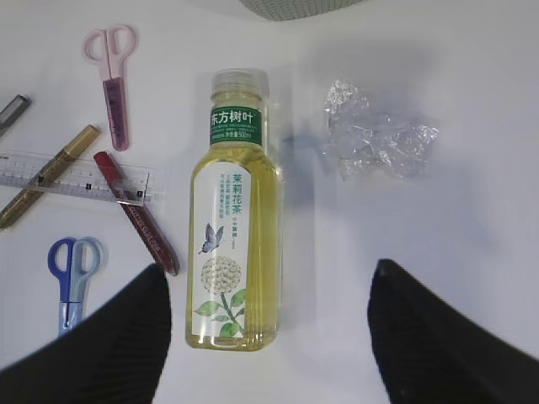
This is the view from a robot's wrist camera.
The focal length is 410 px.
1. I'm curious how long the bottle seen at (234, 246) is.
It's about 7.9 inches long.
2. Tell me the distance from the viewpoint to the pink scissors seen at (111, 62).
The depth is 15.6 inches.
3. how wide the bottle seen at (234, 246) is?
About 2.6 inches, judging by the image.
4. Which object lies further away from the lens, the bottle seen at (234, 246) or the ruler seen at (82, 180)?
Probably the ruler.
